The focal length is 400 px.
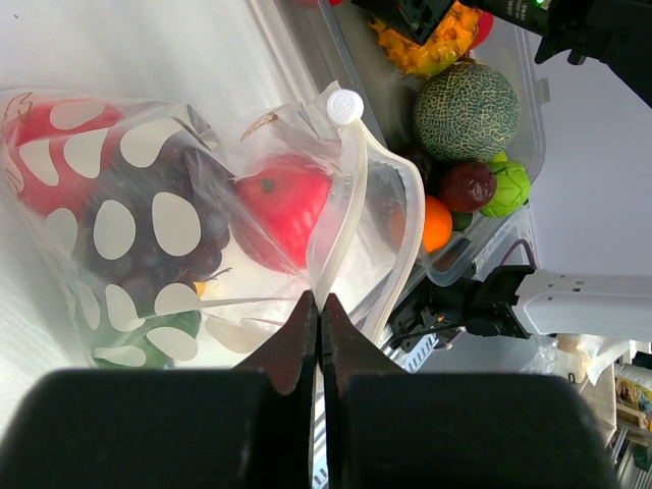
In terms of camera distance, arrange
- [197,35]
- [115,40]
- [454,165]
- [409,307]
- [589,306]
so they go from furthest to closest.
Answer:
[409,307] → [454,165] → [589,306] → [197,35] → [115,40]

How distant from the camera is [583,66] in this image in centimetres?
56.3

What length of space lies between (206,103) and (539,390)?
36.2 centimetres

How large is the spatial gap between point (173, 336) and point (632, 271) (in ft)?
2.539

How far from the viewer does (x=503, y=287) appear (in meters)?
0.485

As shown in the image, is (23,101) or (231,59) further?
(231,59)

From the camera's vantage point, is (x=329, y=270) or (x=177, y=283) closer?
(x=329, y=270)

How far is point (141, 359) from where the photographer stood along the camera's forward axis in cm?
23.1

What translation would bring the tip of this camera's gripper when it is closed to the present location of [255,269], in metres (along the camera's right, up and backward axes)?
(-0.037, 0.008, -0.064)

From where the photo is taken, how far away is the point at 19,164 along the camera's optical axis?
225 mm

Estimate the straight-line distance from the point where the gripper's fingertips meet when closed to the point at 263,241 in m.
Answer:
0.071

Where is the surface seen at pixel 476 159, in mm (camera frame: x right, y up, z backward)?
(171, 102, -455)

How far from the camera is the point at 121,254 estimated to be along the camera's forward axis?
0.209 metres

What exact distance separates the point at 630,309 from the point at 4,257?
0.514m

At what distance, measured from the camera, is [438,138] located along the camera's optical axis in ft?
1.460

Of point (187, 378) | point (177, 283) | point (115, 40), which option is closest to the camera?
point (187, 378)

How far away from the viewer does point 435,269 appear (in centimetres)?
46.1

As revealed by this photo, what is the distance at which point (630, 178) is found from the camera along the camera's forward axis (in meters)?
0.608

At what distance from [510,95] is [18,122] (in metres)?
0.435

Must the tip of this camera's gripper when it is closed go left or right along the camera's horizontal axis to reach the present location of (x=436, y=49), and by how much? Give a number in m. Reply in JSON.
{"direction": "right", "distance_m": 0.112}

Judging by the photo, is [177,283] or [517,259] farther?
[517,259]

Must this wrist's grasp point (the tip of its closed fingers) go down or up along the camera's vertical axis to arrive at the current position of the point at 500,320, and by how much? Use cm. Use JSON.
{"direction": "down", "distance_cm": 6.8}

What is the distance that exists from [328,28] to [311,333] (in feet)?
0.945

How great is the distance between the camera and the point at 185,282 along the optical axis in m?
0.208

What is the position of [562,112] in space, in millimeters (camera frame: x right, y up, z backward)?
(370, 214, -619)

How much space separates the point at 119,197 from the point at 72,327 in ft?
0.522

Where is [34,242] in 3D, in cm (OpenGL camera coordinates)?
(-20.9, 0.4, -28.0)
